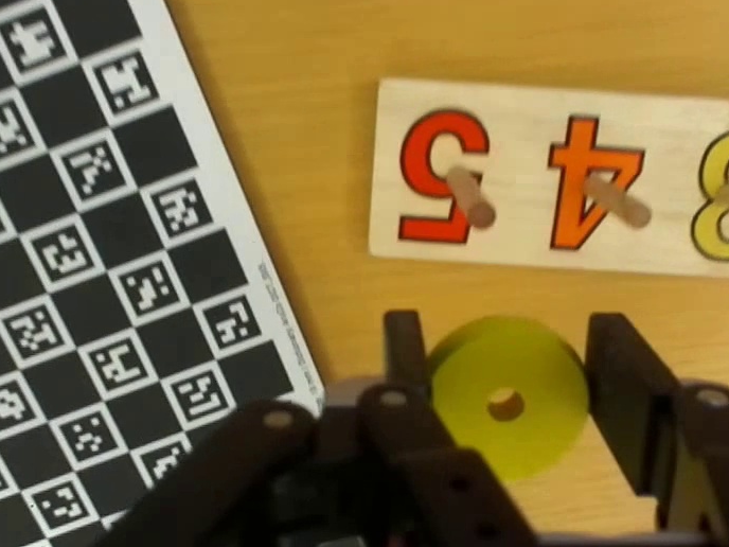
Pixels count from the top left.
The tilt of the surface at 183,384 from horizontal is 4 deg.
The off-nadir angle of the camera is 20 deg.
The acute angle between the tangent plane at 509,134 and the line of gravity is 90 deg.
